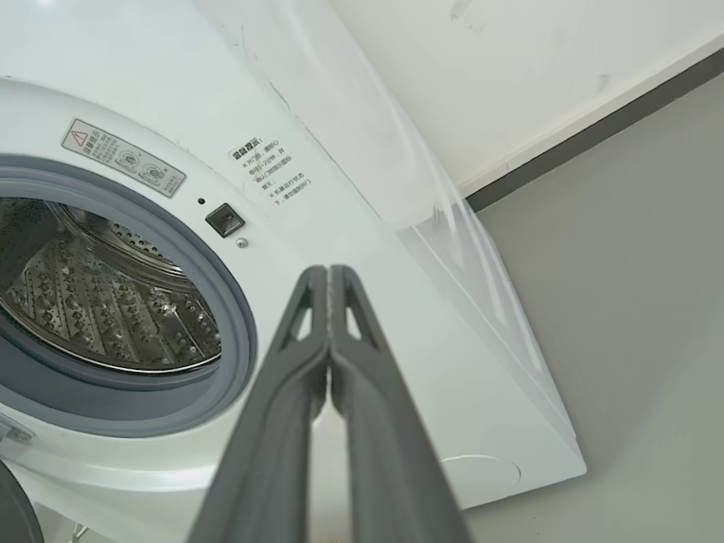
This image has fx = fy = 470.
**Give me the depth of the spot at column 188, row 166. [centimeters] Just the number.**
31.4

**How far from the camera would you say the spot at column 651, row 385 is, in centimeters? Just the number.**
57.6

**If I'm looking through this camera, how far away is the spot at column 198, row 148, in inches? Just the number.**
11.2

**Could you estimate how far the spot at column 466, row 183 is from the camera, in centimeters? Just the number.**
98.1

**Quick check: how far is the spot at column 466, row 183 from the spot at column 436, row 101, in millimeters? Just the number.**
186

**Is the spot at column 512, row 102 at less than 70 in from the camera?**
yes

